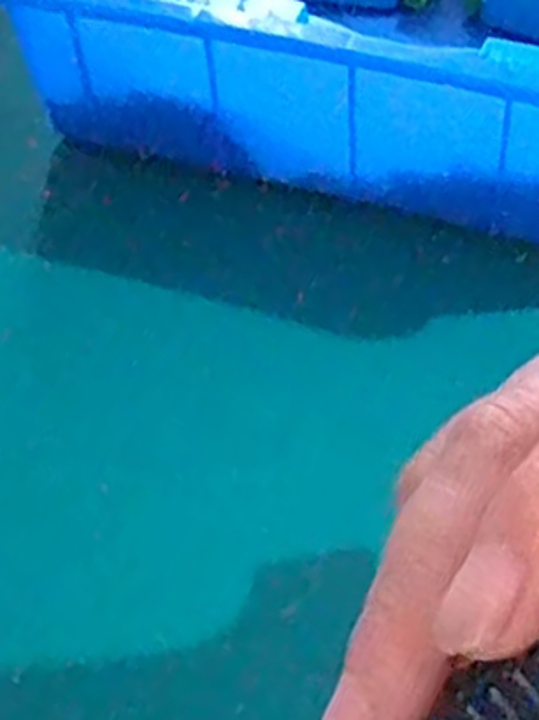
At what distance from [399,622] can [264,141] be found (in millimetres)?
276

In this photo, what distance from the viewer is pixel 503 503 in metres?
0.144

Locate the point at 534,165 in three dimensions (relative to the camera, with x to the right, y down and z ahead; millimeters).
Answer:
(89, -65, 365)

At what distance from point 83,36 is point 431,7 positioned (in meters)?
0.168

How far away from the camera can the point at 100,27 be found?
393mm

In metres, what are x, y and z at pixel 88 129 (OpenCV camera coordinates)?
(-0.073, -0.094, 0.451)

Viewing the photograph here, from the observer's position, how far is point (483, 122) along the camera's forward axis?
0.358 metres

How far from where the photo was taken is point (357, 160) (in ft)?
1.308

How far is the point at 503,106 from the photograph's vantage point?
0.348m

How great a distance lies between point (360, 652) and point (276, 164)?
28.0cm

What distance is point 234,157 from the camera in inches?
16.87

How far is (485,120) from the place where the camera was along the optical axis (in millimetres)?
357

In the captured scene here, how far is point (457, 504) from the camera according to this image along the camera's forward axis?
0.164m

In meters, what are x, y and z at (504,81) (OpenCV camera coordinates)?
(0.075, -0.088, 0.342)

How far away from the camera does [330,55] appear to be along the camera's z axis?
361 mm
